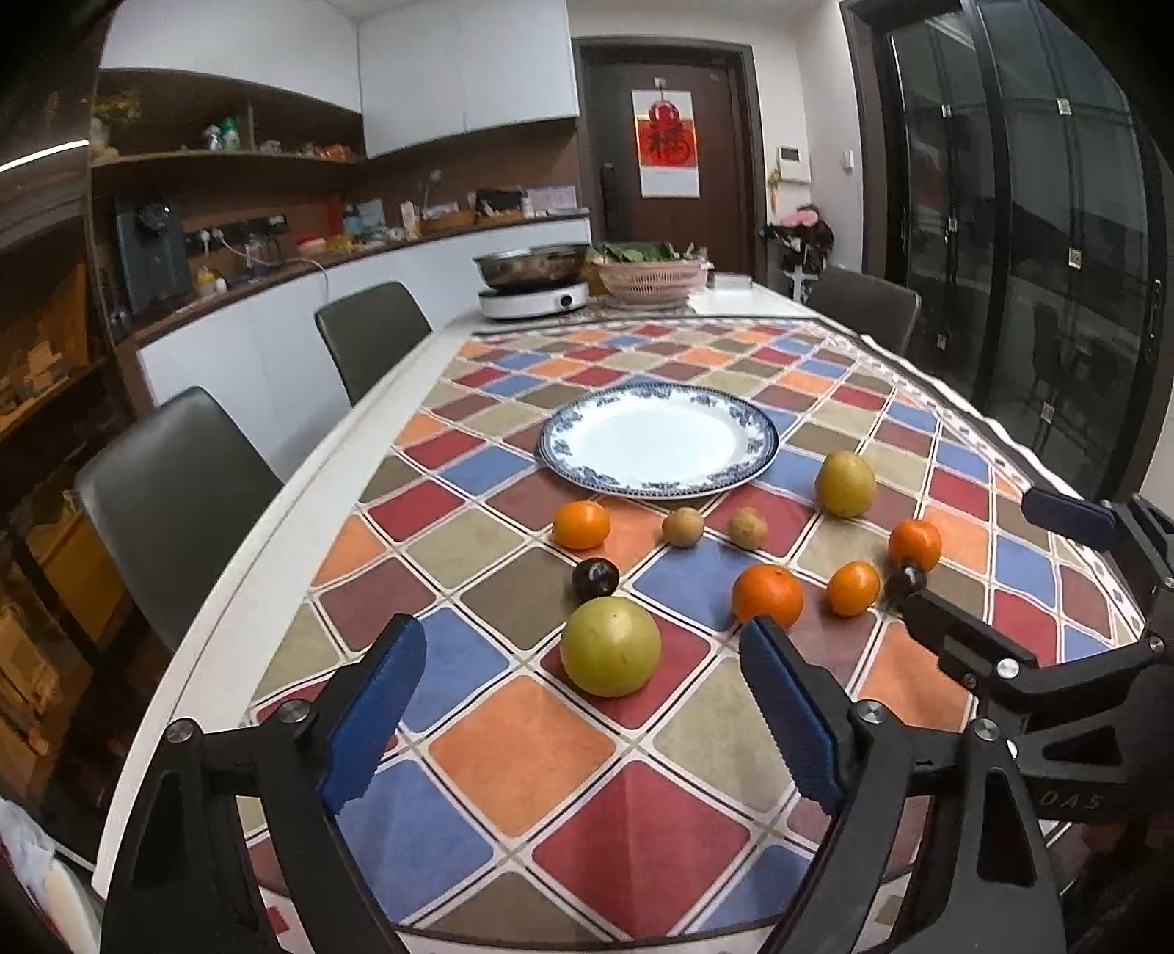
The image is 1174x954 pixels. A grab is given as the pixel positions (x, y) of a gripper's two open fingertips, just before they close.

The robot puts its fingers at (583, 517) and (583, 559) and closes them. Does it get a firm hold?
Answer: Yes

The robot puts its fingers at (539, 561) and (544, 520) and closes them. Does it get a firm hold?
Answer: No

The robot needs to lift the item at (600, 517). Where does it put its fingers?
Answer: [[531, 561], [627, 511]]

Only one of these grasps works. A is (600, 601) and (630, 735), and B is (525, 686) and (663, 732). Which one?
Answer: A

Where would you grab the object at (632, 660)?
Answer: [[531, 685], [682, 631]]

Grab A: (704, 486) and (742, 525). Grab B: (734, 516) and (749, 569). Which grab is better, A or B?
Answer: B

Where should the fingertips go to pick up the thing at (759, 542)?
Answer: [[721, 520], [770, 561]]

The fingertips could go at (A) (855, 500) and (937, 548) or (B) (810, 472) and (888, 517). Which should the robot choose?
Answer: B

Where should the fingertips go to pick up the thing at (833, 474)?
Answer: [[800, 471], [893, 522]]

